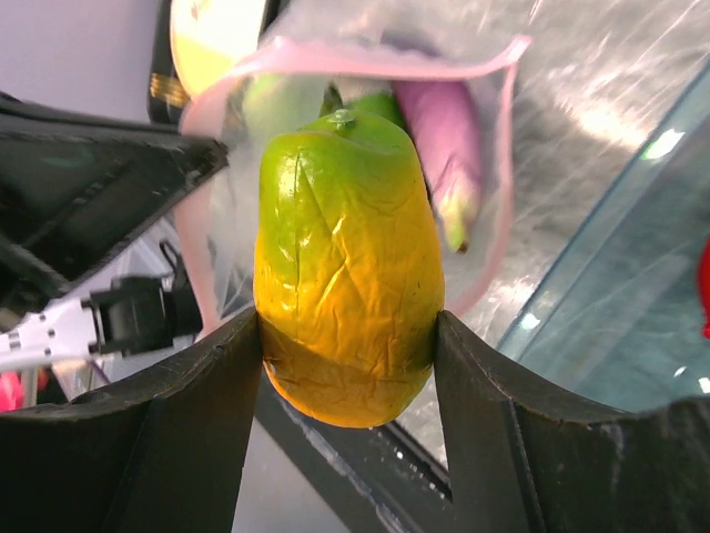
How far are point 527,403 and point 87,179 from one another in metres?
0.171

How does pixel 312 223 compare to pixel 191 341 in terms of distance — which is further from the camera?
pixel 191 341

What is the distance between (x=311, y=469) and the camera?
47.0 cm

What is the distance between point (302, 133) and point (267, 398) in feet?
1.465

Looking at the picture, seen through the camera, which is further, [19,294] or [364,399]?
[19,294]

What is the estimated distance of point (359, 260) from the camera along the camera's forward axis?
11.7cm

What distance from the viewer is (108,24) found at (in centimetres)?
57.4

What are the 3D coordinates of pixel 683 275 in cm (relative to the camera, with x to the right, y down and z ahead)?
(18.8, 0.7, 25.2)

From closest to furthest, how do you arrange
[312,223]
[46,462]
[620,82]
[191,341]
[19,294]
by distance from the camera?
[46,462], [312,223], [19,294], [620,82], [191,341]

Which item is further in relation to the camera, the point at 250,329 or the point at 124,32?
the point at 124,32

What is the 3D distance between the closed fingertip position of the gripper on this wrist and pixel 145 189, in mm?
98

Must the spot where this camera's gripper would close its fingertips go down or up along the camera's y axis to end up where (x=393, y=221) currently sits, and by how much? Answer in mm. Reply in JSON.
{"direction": "up", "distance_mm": 30}

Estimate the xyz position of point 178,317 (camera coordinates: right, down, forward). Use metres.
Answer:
(-0.217, 0.062, 0.509)

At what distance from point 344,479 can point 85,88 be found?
0.606m

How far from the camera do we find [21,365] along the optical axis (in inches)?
16.22

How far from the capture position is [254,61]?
0.487 ft

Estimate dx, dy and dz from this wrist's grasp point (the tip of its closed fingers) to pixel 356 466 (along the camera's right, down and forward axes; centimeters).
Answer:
(-0.2, 18.2, 27.9)

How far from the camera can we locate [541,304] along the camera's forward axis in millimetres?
306

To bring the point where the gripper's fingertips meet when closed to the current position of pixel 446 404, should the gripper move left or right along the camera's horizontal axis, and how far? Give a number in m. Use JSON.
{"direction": "right", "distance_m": 0.027}

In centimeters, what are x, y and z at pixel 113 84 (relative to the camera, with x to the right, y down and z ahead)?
(-35.6, -25.5, 61.4)

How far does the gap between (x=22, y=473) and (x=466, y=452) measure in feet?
0.253

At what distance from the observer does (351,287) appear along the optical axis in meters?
0.118

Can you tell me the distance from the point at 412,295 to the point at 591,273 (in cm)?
20.9

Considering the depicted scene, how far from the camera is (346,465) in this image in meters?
0.436

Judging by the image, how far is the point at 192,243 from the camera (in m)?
0.200

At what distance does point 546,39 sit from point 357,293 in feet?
0.876

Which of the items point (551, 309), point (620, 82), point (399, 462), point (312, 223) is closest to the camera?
point (312, 223)
